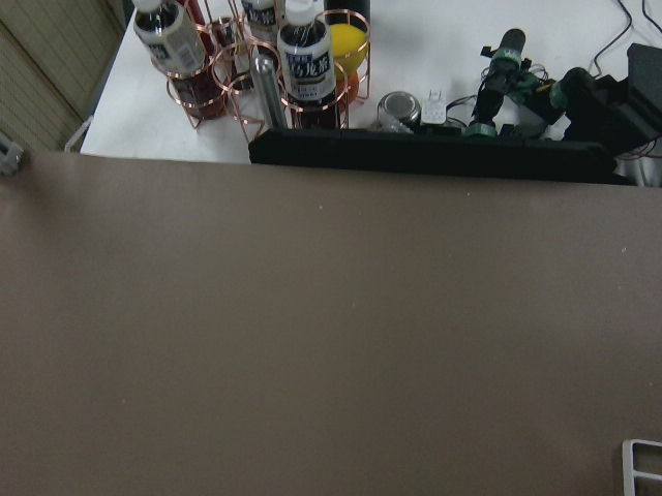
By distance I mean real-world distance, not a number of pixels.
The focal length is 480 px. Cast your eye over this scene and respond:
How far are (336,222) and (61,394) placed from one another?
29.5cm

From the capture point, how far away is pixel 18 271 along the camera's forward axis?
0.467 m

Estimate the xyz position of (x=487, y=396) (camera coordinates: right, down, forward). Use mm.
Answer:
(137, 128, 423)

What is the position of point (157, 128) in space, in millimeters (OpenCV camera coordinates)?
(-247, -174, 684)

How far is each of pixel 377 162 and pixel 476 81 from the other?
0.270 meters

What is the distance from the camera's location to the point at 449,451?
1.339 ft

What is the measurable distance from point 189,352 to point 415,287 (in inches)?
8.54

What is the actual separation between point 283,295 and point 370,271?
3.40 inches

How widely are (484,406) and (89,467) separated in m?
0.340

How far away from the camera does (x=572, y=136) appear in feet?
1.787

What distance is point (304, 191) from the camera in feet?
1.655

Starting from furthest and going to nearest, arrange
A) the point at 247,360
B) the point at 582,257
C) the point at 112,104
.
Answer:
the point at 112,104
the point at 582,257
the point at 247,360

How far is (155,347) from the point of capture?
0.438 m

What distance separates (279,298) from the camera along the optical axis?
17.91 inches

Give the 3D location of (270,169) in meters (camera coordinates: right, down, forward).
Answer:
(-0.065, -0.087, 0.516)

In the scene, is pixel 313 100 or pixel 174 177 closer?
pixel 174 177

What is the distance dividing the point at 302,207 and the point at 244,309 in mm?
121

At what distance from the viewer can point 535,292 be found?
45.7 centimetres

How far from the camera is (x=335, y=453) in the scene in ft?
1.335

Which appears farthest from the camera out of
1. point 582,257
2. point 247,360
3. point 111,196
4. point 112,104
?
point 112,104

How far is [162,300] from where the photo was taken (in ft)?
1.492

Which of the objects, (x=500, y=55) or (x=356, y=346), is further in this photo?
(x=500, y=55)
